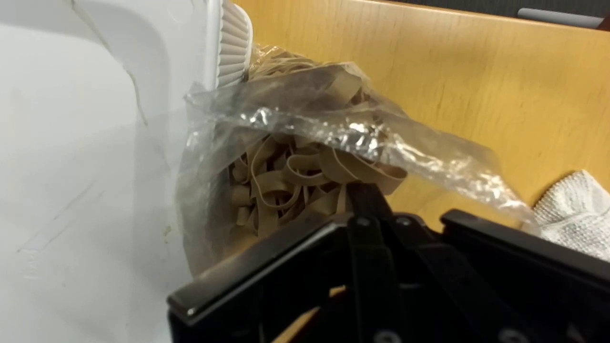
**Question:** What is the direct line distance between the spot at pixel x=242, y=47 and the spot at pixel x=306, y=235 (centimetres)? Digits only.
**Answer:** 22.6

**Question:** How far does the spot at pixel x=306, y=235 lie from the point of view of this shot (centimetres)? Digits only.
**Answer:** 11.7

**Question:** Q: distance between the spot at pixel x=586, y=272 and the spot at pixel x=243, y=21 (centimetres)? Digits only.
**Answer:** 29.7

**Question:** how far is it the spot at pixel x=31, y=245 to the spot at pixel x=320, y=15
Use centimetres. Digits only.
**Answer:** 29.8

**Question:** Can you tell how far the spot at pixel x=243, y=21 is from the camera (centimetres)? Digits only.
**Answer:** 30.9

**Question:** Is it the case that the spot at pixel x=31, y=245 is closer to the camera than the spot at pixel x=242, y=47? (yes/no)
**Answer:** yes

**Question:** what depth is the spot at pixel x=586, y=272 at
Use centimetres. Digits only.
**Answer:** 9.5

